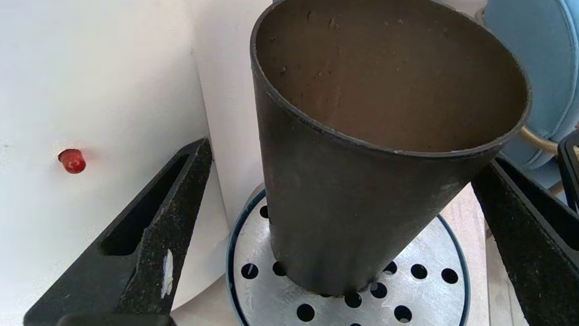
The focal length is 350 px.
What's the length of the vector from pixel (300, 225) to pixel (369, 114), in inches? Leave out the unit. 2.3
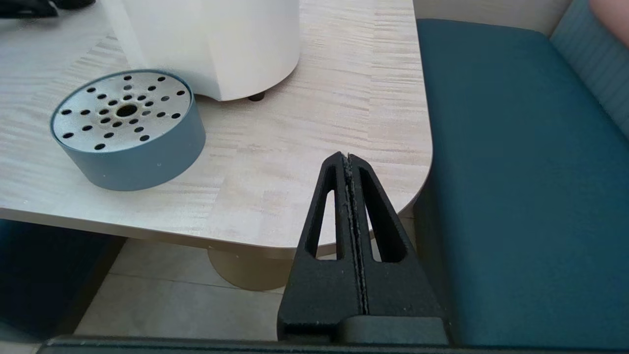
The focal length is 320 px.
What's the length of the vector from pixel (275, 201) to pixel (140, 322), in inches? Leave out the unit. 33.0
